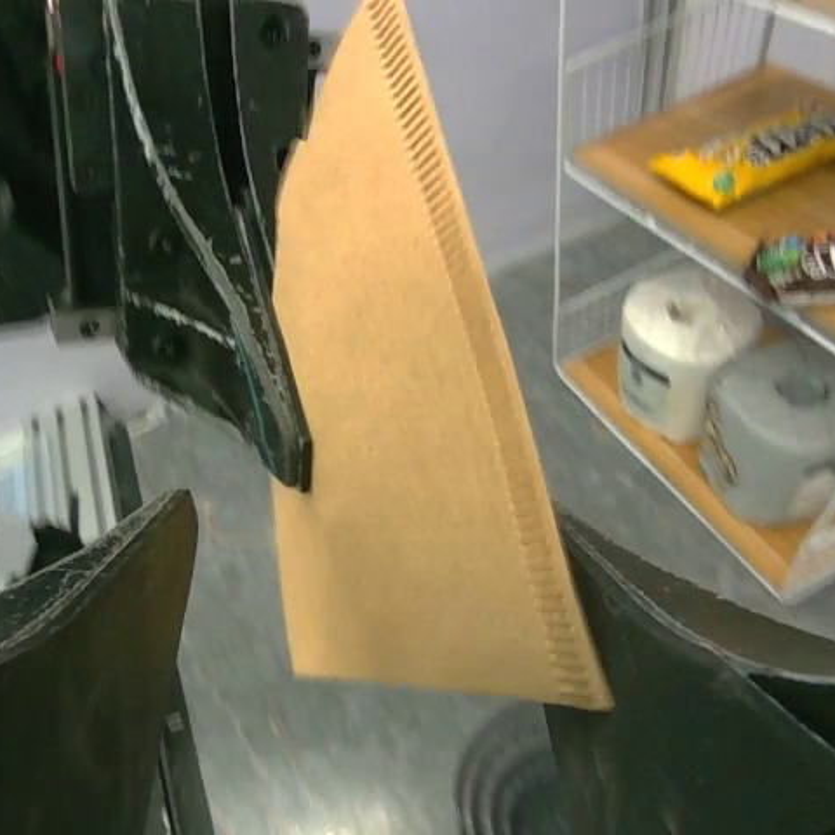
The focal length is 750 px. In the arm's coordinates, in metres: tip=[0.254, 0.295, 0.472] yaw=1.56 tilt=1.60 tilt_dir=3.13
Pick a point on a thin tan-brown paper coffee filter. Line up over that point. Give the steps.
Thin tan-brown paper coffee filter: pixel (428, 592)
Spot straight below the gripper: (352, 507)
Offset right in the image ≈ 0.014 m
Offset up in the image ≈ -0.023 m
Image right, in the arm's axes = (cos(yaw), sin(yaw)) = (cos(1.56), sin(1.56)) = (0.011, 1.000)
Image up, in the arm's axes = (-sin(yaw), cos(yaw)) = (-1.000, 0.011)
Move = offset right * image right + offset up * image up = 0.014 * (0.011, 1.000) + (-0.023) * (-1.000, 0.011) = (0.023, 0.014) m
New position = tip + move = (0.254, 0.295) + (0.023, 0.014) = (0.277, 0.309) m
Distance to move = sqrt(0.023^2 + 0.014^2) = 0.027 m
Already lined up (within 0.02 m)? 0.027 >= 0.02, so no
